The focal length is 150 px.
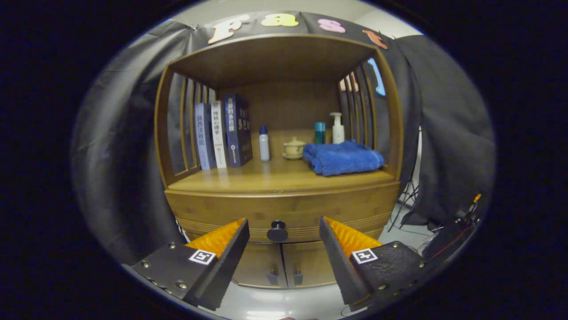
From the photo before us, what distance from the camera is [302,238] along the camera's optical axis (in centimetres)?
28.0

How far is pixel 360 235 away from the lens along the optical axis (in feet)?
0.318

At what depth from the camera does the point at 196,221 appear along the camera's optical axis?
26.7 centimetres

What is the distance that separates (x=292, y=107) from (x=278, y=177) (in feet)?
1.263

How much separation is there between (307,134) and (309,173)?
299 millimetres

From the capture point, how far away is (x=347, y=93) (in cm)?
45.2

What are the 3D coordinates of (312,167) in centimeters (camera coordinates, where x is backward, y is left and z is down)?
(-36.9, -6.5, 0.5)

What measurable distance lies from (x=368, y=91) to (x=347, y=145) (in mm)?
206

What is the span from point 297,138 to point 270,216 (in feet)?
1.376

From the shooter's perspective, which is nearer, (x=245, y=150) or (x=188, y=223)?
(x=188, y=223)

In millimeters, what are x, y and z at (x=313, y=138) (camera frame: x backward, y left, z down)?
(-596, -113, -135)

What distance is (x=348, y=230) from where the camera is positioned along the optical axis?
4.30 inches

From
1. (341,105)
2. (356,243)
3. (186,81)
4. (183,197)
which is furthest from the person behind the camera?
(341,105)

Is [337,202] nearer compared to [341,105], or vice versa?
[337,202]

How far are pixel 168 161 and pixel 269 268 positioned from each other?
445 millimetres

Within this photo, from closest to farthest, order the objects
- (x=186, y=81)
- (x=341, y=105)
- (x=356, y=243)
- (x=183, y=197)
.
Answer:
(x=356, y=243) < (x=183, y=197) < (x=186, y=81) < (x=341, y=105)

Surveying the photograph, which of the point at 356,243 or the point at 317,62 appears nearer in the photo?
the point at 356,243

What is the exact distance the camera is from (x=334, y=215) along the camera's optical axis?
0.265m

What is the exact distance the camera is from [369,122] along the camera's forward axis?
373 mm

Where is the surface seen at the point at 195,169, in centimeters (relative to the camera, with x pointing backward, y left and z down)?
(-40.1, 29.4, 1.3)

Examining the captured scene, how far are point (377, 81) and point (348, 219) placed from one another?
0.832m

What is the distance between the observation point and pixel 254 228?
0.887 ft

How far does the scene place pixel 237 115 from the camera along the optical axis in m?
0.423
